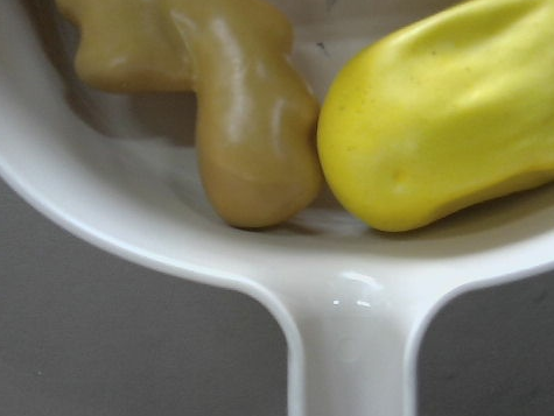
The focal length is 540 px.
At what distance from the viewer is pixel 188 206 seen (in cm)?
17.3

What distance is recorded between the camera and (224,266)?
137 millimetres

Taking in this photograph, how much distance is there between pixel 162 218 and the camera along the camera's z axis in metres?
0.157

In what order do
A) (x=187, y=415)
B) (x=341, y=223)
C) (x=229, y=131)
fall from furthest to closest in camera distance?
(x=187, y=415) > (x=341, y=223) > (x=229, y=131)

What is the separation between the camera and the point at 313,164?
15.4 centimetres

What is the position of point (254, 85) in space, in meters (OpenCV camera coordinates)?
(-0.006, -0.033, 0.149)

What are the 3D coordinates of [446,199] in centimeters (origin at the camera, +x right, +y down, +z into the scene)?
(4.4, -0.2, 13.9)

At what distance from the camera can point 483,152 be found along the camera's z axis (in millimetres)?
132

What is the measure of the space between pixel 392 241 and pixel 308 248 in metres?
0.025

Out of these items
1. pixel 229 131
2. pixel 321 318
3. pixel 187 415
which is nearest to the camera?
pixel 321 318

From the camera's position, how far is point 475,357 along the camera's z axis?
22.8 centimetres

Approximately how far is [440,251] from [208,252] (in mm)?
62

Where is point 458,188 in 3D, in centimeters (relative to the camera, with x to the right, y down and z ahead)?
(4.6, -0.5, 13.6)

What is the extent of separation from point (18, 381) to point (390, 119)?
0.178m

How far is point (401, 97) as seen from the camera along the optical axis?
0.133 metres

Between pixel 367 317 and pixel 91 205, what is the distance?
0.254 ft

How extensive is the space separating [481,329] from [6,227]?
0.659ft

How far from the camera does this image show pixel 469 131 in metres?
0.130

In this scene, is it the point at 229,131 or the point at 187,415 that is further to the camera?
the point at 187,415

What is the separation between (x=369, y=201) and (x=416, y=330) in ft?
0.118

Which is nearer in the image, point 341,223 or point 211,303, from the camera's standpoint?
point 341,223

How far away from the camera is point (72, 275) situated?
22.1cm

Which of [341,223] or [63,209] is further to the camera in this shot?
[341,223]
